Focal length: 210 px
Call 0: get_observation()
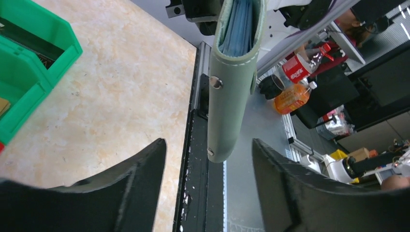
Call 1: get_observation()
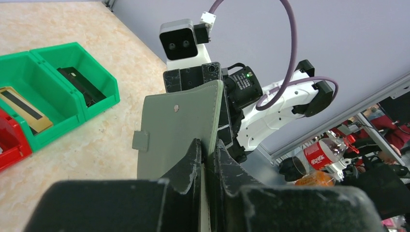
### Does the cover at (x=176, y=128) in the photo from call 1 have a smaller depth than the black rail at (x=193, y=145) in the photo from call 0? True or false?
true

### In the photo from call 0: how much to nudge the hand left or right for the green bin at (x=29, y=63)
left: 27.8 centimeters

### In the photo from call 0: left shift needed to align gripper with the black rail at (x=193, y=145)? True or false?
true

